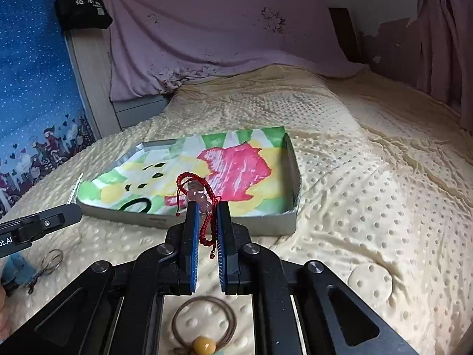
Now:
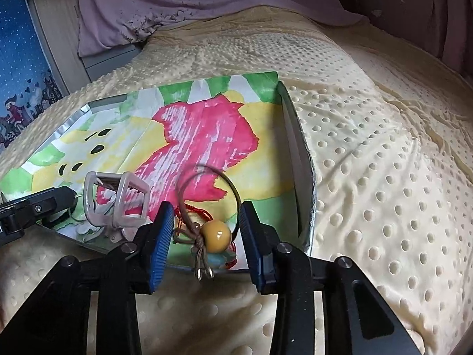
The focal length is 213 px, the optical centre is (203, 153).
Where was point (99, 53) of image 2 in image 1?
[130, 100]
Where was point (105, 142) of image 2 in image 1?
[163, 171]
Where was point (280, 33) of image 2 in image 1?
[290, 91]
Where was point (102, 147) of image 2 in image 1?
[161, 174]
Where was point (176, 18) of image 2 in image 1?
[201, 74]
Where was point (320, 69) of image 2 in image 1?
[317, 122]
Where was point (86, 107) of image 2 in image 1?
[140, 146]
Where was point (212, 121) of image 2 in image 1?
[240, 160]
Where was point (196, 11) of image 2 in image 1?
[219, 68]
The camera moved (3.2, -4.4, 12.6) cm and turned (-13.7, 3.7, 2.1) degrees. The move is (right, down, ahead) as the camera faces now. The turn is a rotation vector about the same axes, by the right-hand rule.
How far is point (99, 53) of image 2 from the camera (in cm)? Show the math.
Same point in image 1: (130, 100)
Lens distortion: too large to triangulate
Estimated depth ≈ 110.8 cm
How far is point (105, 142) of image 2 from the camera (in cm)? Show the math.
Same point in image 1: (163, 171)
Lens distortion: too large to triangulate
Estimated depth ≈ 27.9 cm
